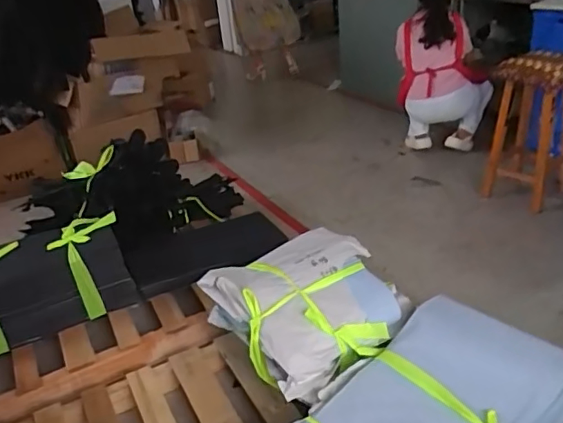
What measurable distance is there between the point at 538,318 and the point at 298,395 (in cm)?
99.1

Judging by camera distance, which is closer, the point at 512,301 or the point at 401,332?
the point at 401,332

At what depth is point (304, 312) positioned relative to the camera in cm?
134.9

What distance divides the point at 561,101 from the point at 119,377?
215.5 centimetres

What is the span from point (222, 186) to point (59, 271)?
897 mm

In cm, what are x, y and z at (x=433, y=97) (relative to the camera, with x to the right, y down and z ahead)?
(75.0, -56.2, 274.9)

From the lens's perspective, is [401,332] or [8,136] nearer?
[401,332]

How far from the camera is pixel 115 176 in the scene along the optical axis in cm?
210.0

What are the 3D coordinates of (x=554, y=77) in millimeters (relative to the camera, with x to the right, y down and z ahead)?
(1027, -505, 2122)

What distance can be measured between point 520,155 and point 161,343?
5.918ft

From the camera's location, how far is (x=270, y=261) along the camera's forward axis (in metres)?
1.54

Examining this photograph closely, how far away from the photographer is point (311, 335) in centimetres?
132.9

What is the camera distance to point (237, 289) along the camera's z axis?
1.40m

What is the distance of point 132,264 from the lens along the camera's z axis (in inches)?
74.69

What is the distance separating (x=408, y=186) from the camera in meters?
2.48

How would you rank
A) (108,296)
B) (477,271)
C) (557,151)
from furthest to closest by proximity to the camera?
(557,151), (477,271), (108,296)

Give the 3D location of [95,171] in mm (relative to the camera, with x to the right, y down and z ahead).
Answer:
(-742, -161, 2124)

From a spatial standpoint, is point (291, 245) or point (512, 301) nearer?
point (291, 245)

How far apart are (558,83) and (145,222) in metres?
1.67

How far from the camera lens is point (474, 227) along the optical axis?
2.17 m

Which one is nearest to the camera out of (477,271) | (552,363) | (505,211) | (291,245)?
(552,363)

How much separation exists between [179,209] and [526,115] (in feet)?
5.25

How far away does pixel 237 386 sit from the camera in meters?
1.60
